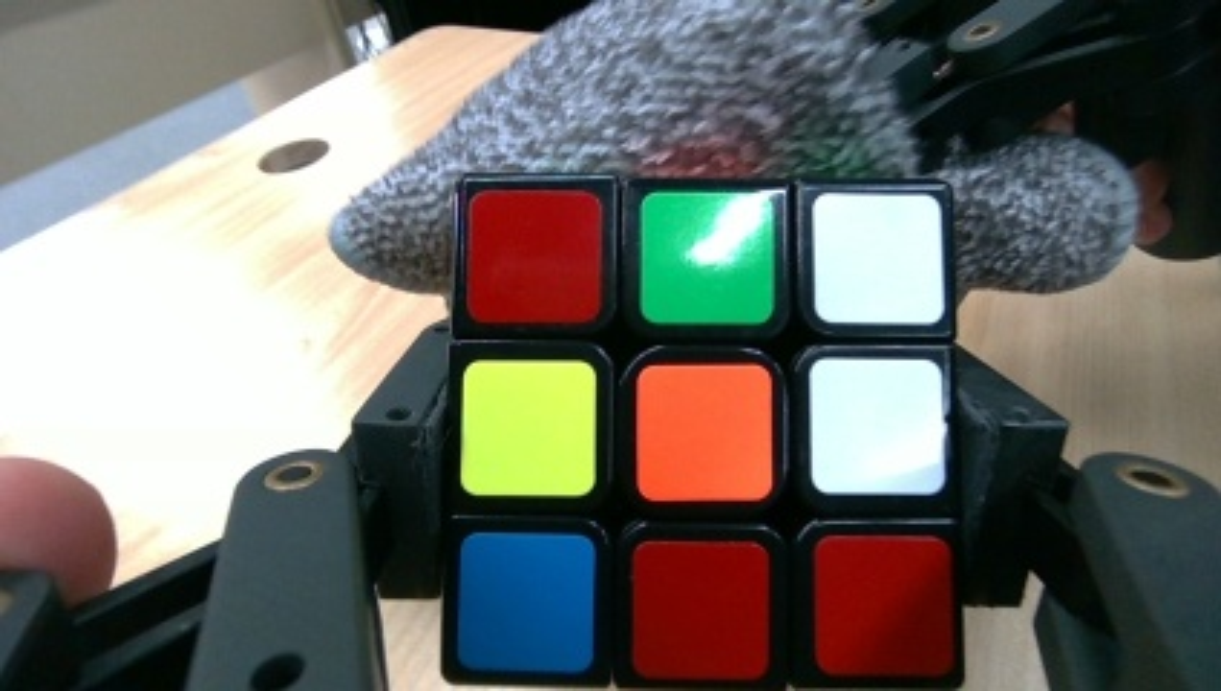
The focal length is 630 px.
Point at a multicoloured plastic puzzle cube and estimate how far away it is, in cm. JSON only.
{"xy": [701, 479], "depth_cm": 7.9}
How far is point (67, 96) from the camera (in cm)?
126.0
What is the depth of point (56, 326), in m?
0.318
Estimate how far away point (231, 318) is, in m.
0.309
